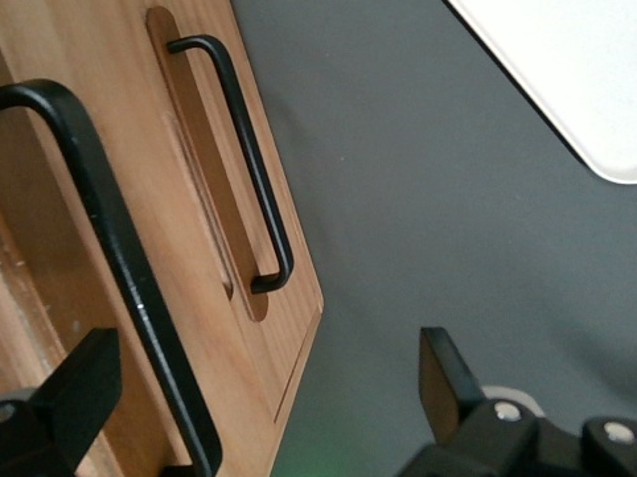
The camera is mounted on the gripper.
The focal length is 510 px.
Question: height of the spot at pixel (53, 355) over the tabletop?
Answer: Approx. 29.5cm.

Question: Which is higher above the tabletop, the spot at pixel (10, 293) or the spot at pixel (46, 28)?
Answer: The spot at pixel (10, 293).

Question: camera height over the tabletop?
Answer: Approx. 40.9cm.

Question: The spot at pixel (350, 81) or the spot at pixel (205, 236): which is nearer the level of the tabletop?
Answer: The spot at pixel (350, 81).

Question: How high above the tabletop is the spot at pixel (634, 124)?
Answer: Approx. 0.0cm.

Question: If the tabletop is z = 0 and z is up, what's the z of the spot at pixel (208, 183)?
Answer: Approx. 14.3cm.

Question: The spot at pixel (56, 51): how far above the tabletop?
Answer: Approx. 22.8cm.

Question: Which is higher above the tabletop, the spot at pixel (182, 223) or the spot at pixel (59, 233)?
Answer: The spot at pixel (59, 233).

